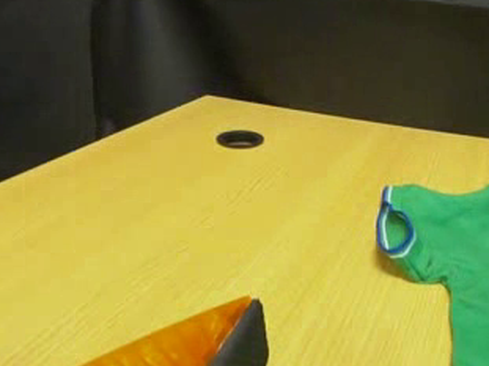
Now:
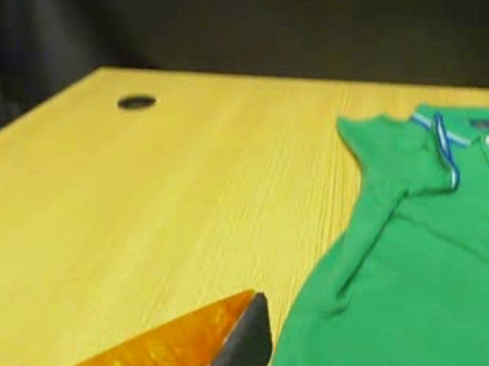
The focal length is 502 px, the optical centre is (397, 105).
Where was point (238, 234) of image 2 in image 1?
[342, 347]
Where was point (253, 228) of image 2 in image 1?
[366, 340]
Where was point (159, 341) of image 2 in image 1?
on the gripper
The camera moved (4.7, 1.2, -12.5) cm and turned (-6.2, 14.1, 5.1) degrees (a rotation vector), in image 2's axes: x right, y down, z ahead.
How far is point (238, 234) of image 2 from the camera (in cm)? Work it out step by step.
In image 1: (342, 347)
Lens distortion: too large to triangulate
Estimated depth ≈ 36.9 cm
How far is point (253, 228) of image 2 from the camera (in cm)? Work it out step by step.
In image 1: (366, 340)
Lens distortion: too large to triangulate
Estimated depth ≈ 38.0 cm
